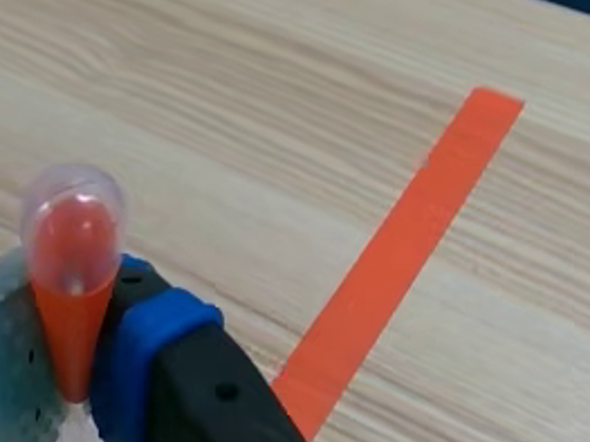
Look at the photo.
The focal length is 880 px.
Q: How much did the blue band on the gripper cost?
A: The photo can't show what the blue band cost, so I can't tell.
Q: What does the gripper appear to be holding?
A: It appears to be holding a tapered orange object with a clear, rounded end.
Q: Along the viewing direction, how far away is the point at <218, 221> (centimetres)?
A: 31.1
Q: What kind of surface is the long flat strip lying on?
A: The strip is lying on a light surface with a wood-grain pattern.
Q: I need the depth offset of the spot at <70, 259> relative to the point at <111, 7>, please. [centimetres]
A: -29.0
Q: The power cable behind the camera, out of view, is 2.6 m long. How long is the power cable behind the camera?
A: The power cable is 2.6 m long.
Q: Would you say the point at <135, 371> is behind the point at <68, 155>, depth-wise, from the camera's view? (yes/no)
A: No
